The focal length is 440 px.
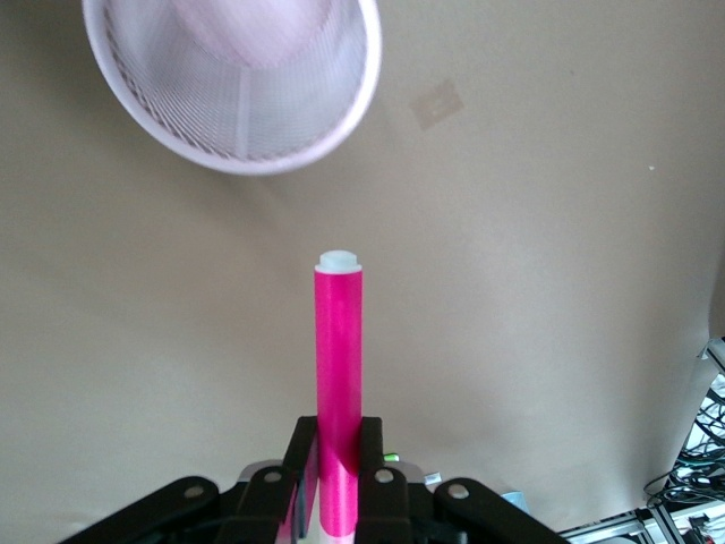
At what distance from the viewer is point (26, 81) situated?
221 mm

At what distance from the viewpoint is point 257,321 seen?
0.39 meters

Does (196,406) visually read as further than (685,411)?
No

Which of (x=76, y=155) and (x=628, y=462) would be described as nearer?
(x=76, y=155)

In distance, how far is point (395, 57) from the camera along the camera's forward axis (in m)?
0.24

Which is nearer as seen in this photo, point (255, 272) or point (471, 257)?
point (255, 272)

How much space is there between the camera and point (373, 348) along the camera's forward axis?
457 mm

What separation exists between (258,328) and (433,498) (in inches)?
12.20

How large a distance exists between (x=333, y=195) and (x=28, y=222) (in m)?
0.20

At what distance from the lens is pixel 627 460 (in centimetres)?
97.0

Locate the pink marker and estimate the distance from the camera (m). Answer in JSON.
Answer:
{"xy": [340, 374], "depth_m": 0.140}

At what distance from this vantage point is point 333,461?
14.6 centimetres

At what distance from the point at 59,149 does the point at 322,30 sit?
16.5 cm

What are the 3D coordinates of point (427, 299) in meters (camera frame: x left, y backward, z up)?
(-0.058, -0.411, -0.021)

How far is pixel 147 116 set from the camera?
5.79 inches

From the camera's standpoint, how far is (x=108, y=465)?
55.2 cm

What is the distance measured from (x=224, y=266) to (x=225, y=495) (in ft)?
0.79

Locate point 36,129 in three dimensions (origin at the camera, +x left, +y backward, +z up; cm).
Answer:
(18.1, -23.9, 8.1)
